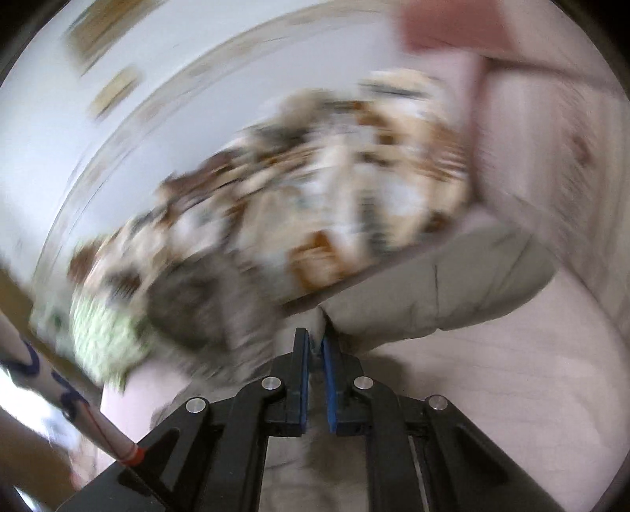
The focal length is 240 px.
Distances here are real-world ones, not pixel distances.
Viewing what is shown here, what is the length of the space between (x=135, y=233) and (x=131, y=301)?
0.617ft

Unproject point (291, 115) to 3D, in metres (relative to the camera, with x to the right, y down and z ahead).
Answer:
(-0.050, -0.310, 0.469)

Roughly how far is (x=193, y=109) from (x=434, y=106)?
585 mm

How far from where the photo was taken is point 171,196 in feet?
1.685

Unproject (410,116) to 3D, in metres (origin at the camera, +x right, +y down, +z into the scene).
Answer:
(0.192, -0.284, 0.405)

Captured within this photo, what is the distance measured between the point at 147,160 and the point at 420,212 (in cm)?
72.4

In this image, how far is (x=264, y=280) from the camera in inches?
18.15

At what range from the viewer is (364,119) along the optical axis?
1.480 feet

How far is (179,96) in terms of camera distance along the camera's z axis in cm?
47.6

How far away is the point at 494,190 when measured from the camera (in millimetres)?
407

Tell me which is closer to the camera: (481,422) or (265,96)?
(481,422)

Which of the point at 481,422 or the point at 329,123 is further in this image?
the point at 329,123

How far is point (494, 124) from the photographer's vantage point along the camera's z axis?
1.097 ft

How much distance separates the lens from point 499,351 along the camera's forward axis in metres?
0.247

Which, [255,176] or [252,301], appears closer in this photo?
[252,301]

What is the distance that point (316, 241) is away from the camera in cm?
42.8

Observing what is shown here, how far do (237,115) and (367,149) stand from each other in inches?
14.72

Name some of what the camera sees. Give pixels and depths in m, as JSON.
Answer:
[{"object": "leaf-patterned blanket", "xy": [315, 205], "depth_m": 0.426}]
